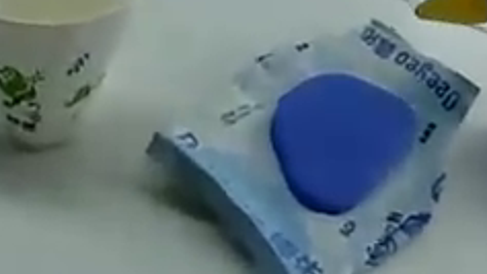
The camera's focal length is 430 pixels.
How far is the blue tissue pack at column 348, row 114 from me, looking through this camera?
25.5 cm
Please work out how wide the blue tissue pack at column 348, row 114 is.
13.5 cm
